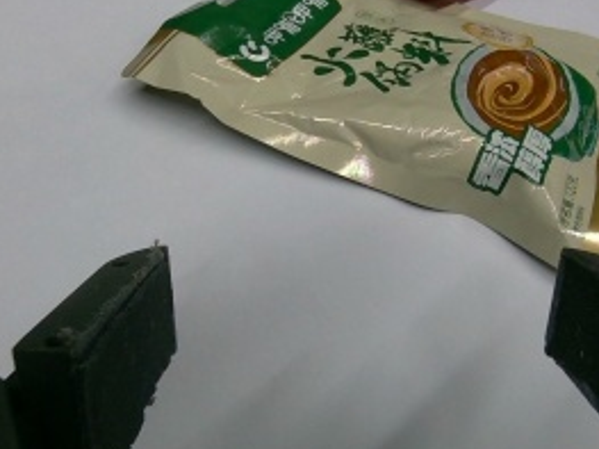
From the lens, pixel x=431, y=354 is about 0.134 m away.
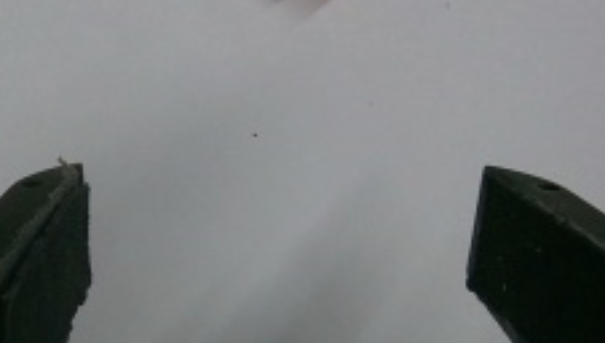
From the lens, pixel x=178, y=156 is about 0.159 m away.
